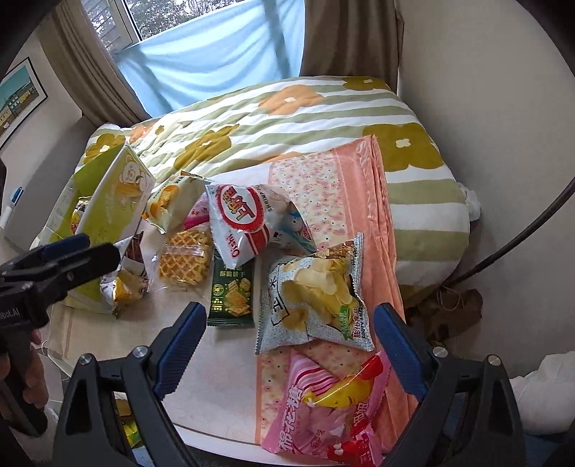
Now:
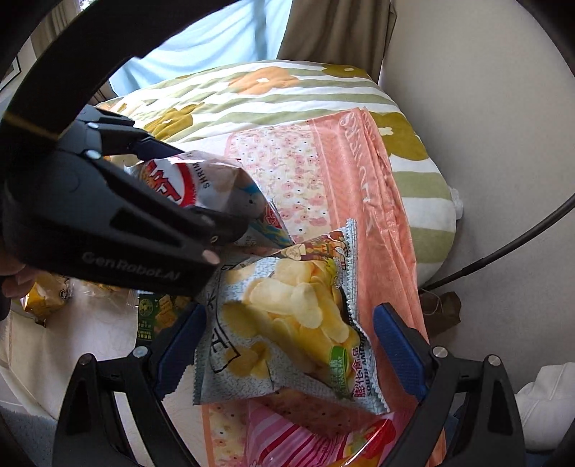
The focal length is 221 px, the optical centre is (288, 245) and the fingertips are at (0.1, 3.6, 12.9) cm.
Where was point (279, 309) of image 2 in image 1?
[312, 284]
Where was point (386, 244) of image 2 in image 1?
[377, 246]
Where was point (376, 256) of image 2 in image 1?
[373, 253]
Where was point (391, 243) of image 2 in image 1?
[381, 245]
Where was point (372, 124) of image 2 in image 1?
[378, 152]
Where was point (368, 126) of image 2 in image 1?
[376, 154]
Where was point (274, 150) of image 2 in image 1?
[306, 178]
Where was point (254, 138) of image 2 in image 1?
[290, 168]
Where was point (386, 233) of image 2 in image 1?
[379, 239]
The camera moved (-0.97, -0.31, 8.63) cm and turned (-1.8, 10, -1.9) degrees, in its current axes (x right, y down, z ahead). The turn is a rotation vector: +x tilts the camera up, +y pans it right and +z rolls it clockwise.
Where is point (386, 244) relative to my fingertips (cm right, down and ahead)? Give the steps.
Same point in image 1: (377, 246)
Lens distortion: small
Without the rotation = (377, 246) rotated by (1.8, -10, 1.9) degrees = (335, 241)
Disparity in x = 335 − 386 = -51 px
Pixels from centre = 335 − 288 = 47 px
Depth = (focal length × move right − pixels from centre × move ahead) ÷ disparity = (221 × (-0.97) − 47 × 8.63) ÷ (-51) = (-214.37 − 405.61) ÷ (-51) = -619.98 ÷ (-51) = 12.2 cm
Right of the camera ≈ 5.8 cm
Down from the camera ≈ 0.0 cm
Offset = (right, down, depth) − fingertips = (5.8, 0.0, 12.2) − (0.1, 3.6, 12.9) = (5.7, -3.6, -0.7) cm
Would the fingertips close on that exact spot? no
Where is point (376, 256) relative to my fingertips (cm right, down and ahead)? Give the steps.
Same point in image 1: (373, 253)
Lens distortion: small
Without the rotation = (373, 253) rotated by (1.8, -10, 1.9) degrees = (331, 248)
Disparity in x = 331 − 376 = -45 px
Pixels from centre = 331 − 288 = 43 px
Depth = (focal length × move right − pixels from centre × move ahead) ÷ disparity = (221 × (-0.97) − 43 × 8.63) ÷ (-45) = (-214.37 − 371.09) ÷ (-45) = -585.46 ÷ (-45) = 13.0 cm
Right of the camera ≈ 5.5 cm
Down from the camera ≈ 0.7 cm
Offset = (right, down, depth) − fingertips = (5.5, 0.7, 13.0) − (0.1, 3.6, 12.9) = (5.4, -2.9, 0.1) cm
Would the fingertips close on that exact spot? no
